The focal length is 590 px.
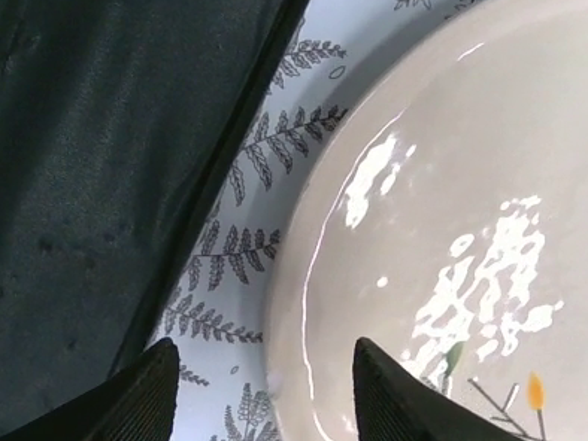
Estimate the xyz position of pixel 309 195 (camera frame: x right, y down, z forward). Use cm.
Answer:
(0.4, -0.7, 16.7)

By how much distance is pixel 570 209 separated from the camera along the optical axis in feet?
0.602

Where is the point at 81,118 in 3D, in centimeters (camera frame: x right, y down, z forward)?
(-6.0, -2.9, 16.5)

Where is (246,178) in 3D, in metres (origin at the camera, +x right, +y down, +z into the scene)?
(-0.014, -0.012, 0.175)

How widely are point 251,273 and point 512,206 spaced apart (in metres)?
0.082

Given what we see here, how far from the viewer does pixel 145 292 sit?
0.178m

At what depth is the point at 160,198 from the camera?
0.567ft

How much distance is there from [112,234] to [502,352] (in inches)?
5.09

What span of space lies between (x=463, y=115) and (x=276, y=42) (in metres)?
0.057

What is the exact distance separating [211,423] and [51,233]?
0.263ft

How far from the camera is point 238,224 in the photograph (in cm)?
17.7

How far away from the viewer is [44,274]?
6.80 inches

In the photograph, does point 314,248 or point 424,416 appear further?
point 314,248

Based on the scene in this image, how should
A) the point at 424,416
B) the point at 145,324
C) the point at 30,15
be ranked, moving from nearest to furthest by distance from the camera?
the point at 424,416, the point at 30,15, the point at 145,324

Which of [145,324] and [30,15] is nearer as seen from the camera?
[30,15]

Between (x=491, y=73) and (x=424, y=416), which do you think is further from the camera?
(x=491, y=73)

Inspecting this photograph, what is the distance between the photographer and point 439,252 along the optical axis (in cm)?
18.0

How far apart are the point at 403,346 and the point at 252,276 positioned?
0.172ft

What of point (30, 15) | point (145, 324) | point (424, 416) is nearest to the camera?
point (424, 416)

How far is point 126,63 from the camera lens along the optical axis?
0.537 feet

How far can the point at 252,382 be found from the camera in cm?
18.8

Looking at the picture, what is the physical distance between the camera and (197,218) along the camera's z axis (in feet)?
0.575

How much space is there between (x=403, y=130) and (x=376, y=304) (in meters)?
0.052
